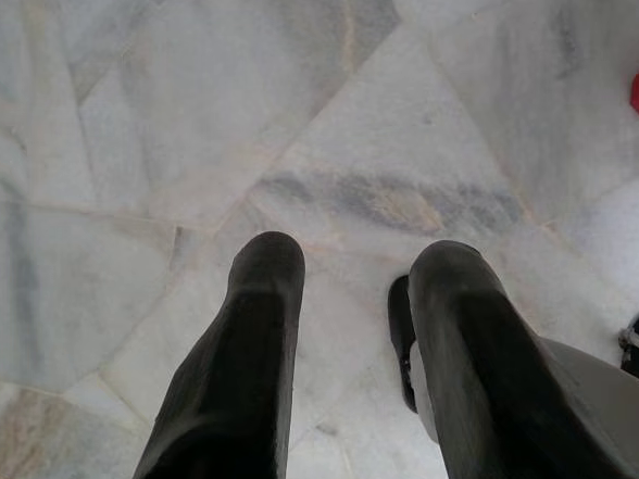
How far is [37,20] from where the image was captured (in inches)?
30.55

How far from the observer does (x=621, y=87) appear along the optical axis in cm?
59.3

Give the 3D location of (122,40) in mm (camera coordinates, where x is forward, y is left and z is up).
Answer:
(738, 328, 331)

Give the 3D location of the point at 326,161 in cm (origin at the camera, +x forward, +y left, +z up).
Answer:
(66.0, -1.0, 11.6)

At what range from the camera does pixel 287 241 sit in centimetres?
10.8

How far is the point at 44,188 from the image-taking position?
761 mm

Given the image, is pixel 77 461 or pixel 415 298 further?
pixel 77 461

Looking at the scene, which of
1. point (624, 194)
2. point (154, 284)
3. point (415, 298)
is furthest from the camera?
point (154, 284)

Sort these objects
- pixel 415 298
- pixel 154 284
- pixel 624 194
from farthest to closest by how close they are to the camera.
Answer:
pixel 154 284 > pixel 624 194 > pixel 415 298

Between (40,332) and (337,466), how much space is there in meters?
0.54

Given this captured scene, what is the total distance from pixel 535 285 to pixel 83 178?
729 mm

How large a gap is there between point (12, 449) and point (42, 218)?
0.40 meters

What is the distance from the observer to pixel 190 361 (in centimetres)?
6.7

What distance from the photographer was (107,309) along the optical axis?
0.73 metres

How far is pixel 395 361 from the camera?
63.3 centimetres

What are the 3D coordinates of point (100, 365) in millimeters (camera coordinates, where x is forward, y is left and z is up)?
(725, 362, -208)

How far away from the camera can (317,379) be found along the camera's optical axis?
0.65 meters

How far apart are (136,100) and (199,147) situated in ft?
0.46

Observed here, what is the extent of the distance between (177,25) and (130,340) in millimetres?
517

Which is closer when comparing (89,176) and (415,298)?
(415,298)

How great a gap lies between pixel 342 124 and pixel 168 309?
0.40 m

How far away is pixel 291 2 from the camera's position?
68.0 centimetres

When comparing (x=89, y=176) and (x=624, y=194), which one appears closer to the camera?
(x=624, y=194)
